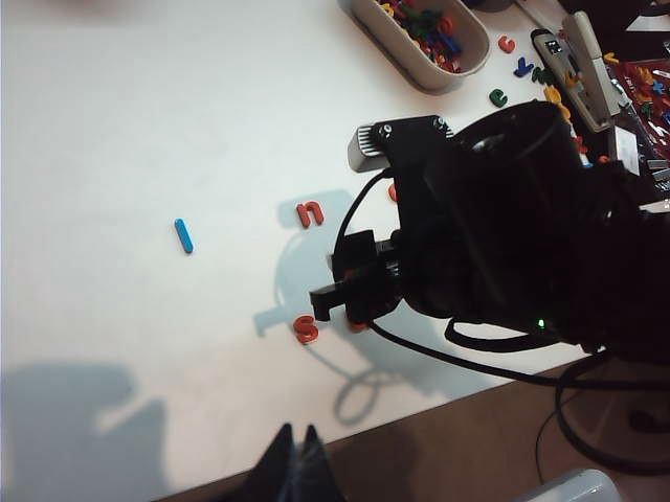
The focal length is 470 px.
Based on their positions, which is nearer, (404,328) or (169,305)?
(169,305)

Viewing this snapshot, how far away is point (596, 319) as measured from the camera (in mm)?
199

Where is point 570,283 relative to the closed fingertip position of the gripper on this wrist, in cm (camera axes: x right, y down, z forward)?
(10.4, -2.5, 10.5)

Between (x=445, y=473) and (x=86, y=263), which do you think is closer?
(x=86, y=263)

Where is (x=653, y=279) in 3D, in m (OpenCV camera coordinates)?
(0.123, 0.011, 0.189)

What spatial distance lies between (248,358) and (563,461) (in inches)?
50.32

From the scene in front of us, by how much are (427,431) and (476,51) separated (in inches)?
38.26

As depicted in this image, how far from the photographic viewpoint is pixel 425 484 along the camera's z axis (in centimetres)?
119.5

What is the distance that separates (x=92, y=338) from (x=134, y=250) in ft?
0.26

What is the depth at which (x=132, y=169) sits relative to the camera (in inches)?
16.71

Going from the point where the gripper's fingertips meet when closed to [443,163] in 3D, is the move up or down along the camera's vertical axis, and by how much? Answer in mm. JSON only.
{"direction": "up", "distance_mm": 78}

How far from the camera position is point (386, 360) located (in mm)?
447

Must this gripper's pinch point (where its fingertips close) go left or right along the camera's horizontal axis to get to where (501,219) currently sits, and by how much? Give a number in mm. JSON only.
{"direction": "right", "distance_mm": 73}

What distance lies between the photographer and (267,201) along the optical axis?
459 mm

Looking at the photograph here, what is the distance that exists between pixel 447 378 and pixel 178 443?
24.8 centimetres

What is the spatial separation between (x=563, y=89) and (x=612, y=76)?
0.10 m

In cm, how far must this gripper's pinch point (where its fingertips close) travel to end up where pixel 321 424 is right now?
33.1

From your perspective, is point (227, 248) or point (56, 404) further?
point (227, 248)

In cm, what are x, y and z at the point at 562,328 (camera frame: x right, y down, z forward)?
(9.7, 3.4, 21.3)

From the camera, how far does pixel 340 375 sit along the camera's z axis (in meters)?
0.43

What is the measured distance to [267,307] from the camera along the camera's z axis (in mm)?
425

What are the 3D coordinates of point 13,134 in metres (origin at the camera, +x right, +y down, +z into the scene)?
(-0.278, -0.099, 0.400)

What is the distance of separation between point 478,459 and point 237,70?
3.817 ft

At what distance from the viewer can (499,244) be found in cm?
20.1

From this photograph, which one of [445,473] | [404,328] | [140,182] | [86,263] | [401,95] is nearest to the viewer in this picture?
[86,263]

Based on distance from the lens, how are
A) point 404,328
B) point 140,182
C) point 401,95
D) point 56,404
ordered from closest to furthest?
point 56,404 < point 140,182 < point 404,328 < point 401,95

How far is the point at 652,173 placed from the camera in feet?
2.18
